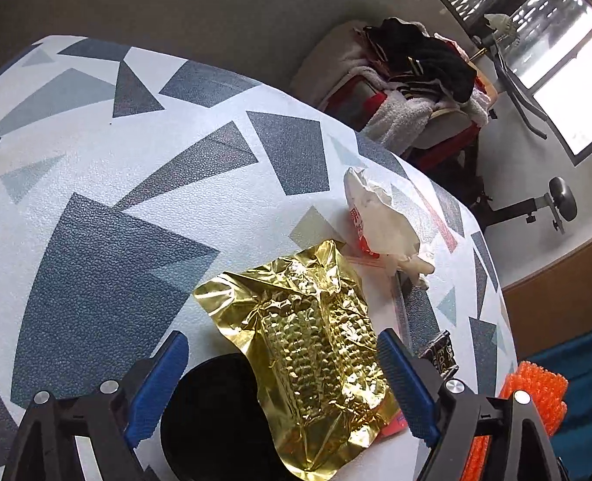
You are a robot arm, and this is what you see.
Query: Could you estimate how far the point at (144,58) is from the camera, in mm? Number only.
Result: 249
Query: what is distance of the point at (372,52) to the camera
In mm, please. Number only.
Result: 763
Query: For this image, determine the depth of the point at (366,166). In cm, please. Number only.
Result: 34.0
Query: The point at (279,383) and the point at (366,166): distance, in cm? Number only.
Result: 29.5
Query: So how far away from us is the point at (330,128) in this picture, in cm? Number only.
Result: 35.0
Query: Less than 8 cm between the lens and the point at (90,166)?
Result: no
